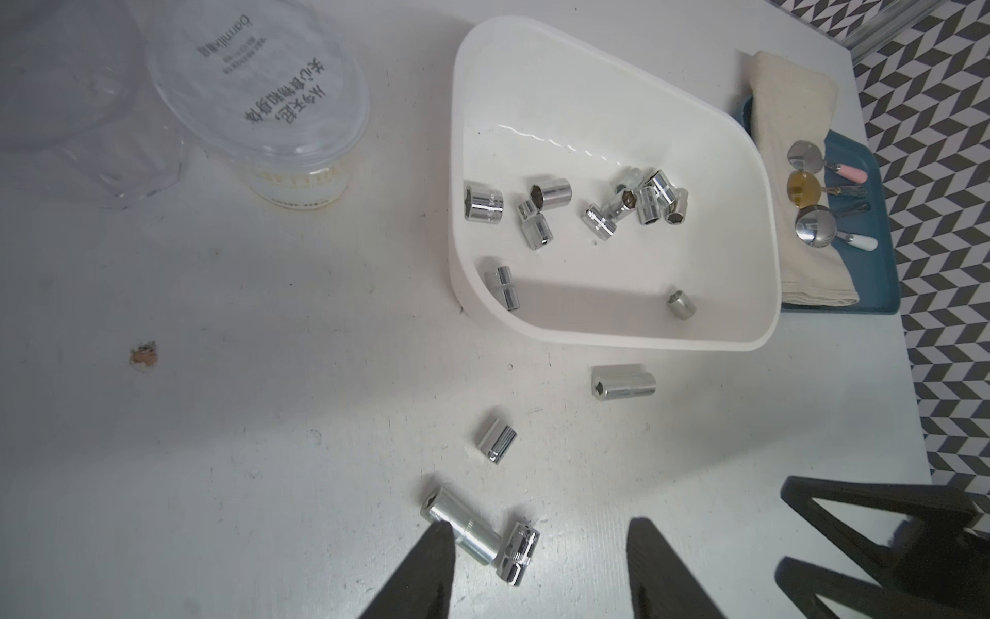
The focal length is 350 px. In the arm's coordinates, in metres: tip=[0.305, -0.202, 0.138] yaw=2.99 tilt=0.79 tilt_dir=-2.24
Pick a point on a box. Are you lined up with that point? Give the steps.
Box: pixel (589, 133)
Spot straight below the gripper: (425, 457)
Gap right in the image ≈ 0.111 m
Gap up in the image ≈ 0.221 m
Image right, in the arm's axes = (cos(yaw), sin(yaw)) = (cos(2.99), sin(2.99)) = (-0.989, 0.151)
Image up, in the arm's axes = (-sin(yaw), cos(yaw)) = (-0.151, -0.989)
Move = gap right × image right + gap up × image up = 0.111 × (-0.989, 0.151) + 0.221 × (-0.151, -0.989) = (-0.143, -0.202) m
Goal = tip + move = (0.305, -0.202) + (-0.143, -0.202) = (0.162, -0.404) m
Distance to move = √((-0.143)² + (-0.202)²) = 0.247 m
Lined up (within 0.02 m)? 0.247 ≥ 0.02, so no
